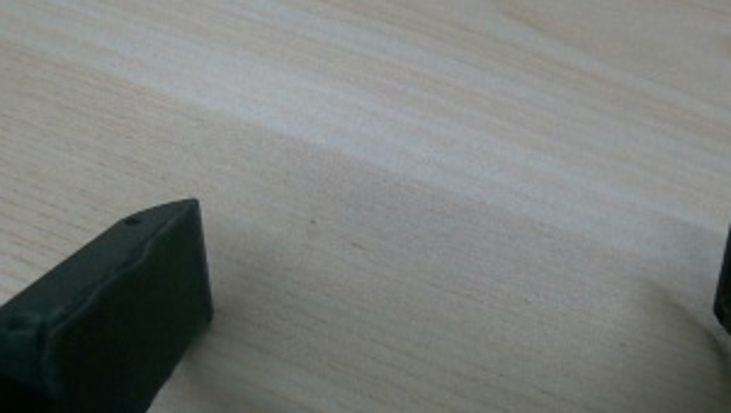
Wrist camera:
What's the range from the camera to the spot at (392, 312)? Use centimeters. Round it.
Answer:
10 centimeters.
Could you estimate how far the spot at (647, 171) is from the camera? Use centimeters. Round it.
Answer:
11 centimeters.
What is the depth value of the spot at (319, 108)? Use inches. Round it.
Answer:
5 inches.
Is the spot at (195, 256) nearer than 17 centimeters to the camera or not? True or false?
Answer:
True.
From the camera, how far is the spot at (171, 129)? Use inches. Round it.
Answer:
5 inches.
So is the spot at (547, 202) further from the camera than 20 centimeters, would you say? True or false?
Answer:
False.
